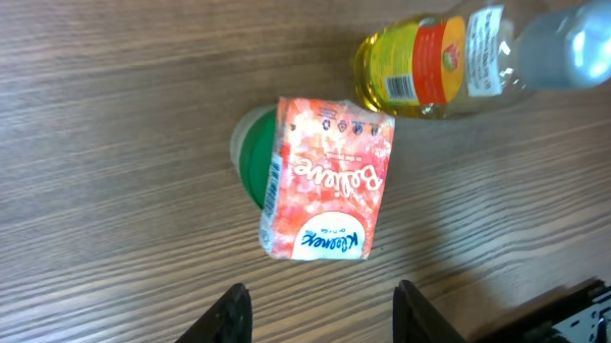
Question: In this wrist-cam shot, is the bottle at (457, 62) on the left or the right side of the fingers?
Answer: Right.

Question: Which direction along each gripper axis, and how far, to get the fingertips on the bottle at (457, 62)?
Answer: Right 66mm, up 55mm and forward 99mm.

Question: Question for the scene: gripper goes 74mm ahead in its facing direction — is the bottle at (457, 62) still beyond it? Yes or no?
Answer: Yes.

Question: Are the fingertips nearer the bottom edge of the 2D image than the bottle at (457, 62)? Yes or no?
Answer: Yes.

